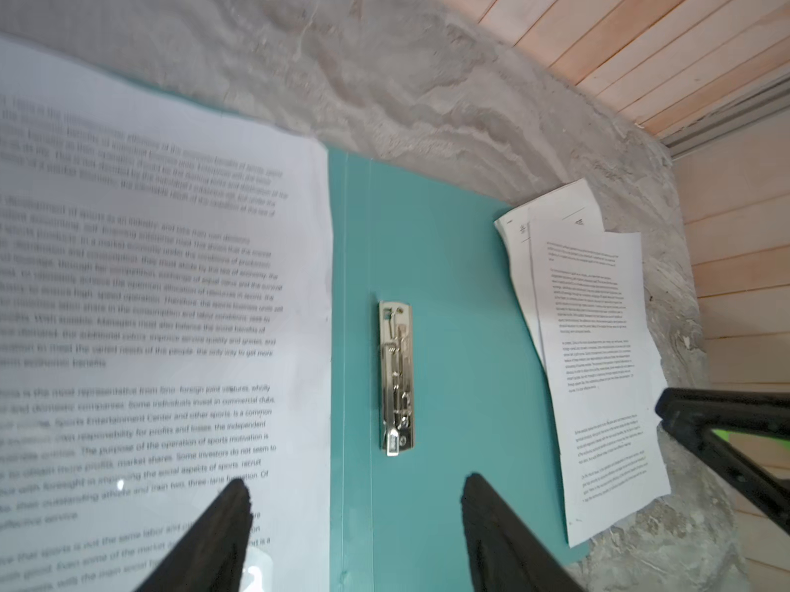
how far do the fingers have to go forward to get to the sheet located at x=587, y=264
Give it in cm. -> 30.3 cm
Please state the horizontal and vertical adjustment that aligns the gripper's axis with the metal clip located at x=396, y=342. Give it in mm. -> right: 32 mm, down: 43 mm
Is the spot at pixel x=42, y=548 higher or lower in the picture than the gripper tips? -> lower
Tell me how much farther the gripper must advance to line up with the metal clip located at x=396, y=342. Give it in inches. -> 5.6 in
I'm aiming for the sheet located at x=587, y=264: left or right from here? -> right
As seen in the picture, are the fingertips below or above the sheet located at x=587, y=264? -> below
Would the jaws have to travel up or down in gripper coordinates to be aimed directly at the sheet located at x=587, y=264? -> down
